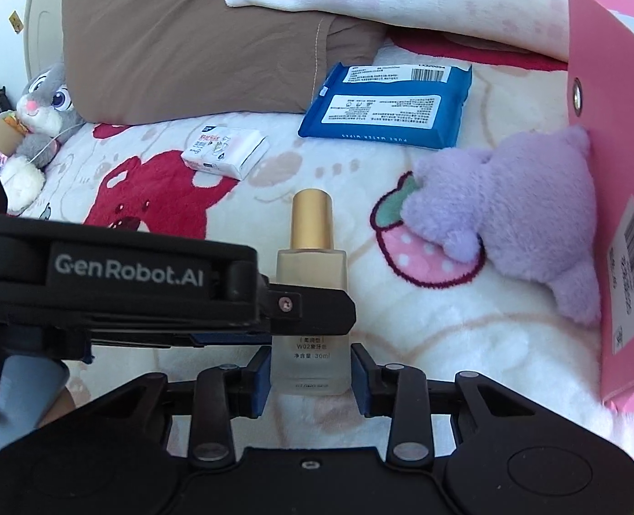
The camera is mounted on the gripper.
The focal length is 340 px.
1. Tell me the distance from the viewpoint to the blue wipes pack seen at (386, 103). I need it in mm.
About 223 mm
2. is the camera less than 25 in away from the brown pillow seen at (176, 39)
Yes
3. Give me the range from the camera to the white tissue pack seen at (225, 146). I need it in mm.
About 271 mm
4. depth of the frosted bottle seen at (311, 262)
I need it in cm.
About 14.3 cm
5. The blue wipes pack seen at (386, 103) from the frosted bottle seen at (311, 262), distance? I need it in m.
About 0.148 m
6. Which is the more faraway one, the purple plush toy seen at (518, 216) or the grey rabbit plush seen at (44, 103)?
The grey rabbit plush
